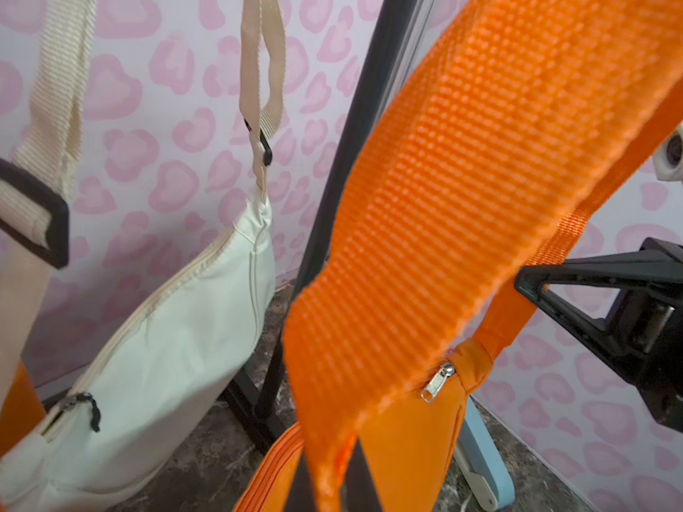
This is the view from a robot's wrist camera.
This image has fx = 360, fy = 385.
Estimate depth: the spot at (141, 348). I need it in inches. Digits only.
9.2

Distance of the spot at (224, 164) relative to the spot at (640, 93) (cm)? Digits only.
51.2

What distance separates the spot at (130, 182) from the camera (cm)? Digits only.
42.0

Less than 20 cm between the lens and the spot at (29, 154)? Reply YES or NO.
YES

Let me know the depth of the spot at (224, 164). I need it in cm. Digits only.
50.7

